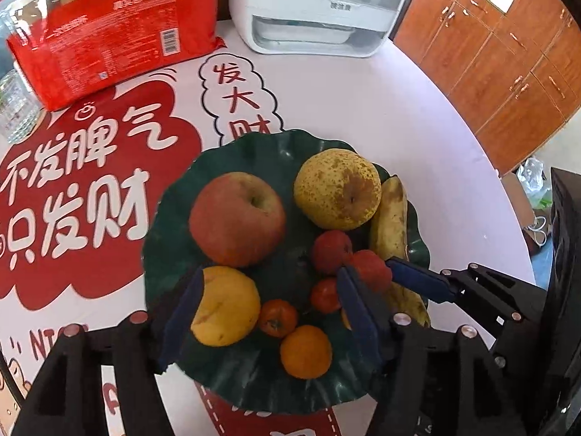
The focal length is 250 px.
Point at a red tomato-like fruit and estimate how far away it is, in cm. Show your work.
Position in the image: (332, 250)
Opposite edges: (314, 267), (347, 235)
Size in the image = √((347 - 314)² + (267 - 235)²) = 46 px
Physical size ≈ 3.4 cm
Distance from the camera = focal length × physical size / size in the image = 250 × 3.4 / 46 = 18.5 cm
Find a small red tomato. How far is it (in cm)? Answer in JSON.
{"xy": [279, 317], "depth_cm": 15.0}
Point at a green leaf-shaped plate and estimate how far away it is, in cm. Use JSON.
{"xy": [245, 372], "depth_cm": 14.9}
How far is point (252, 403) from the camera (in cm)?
13.1
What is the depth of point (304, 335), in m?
0.146
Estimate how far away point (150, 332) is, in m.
0.070
